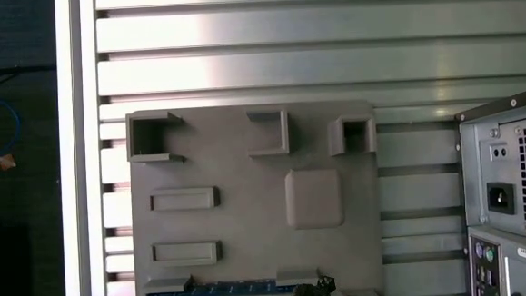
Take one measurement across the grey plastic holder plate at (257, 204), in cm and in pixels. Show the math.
Physical size: about 21.5 cm
Opposite edges: (134, 230), (378, 216)
Size in the image = sqrt((378 - 134)^2 + (230 - 216)^2) = 244 px
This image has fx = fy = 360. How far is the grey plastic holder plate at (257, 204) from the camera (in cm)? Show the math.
Depth = focal length * physical size / size in the image = 360 * 21.5 / 244 = 31.7 cm
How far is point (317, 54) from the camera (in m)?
0.328
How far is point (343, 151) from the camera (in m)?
0.281
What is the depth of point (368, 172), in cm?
32.1
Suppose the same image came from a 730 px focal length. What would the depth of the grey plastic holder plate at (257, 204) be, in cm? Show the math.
Depth = focal length * physical size / size in the image = 730 * 21.5 / 244 = 64.3 cm
